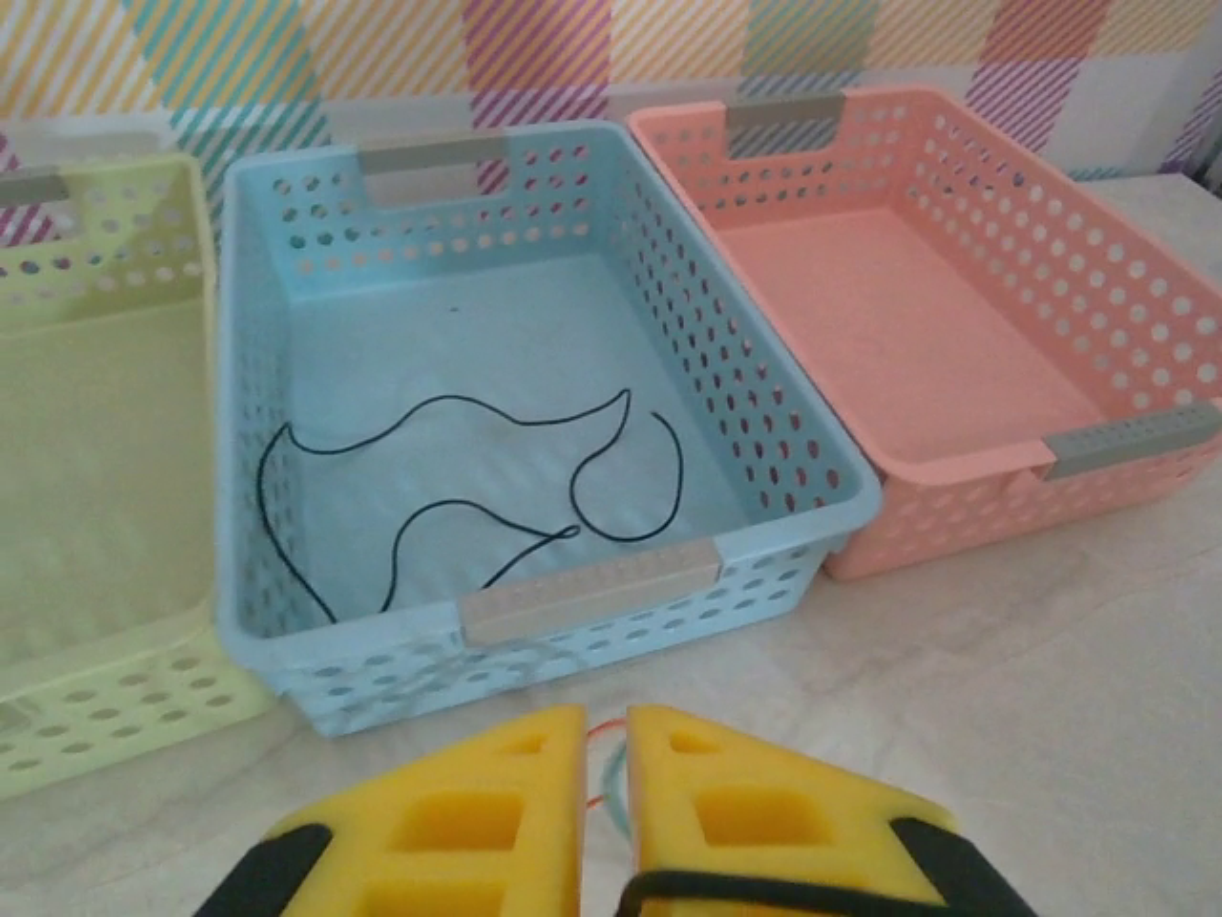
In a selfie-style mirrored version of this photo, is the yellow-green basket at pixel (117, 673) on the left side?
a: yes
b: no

b: no

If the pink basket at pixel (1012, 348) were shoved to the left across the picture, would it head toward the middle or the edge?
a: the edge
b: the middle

b: the middle

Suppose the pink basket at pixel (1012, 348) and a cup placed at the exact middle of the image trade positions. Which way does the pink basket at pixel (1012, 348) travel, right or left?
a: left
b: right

a: left

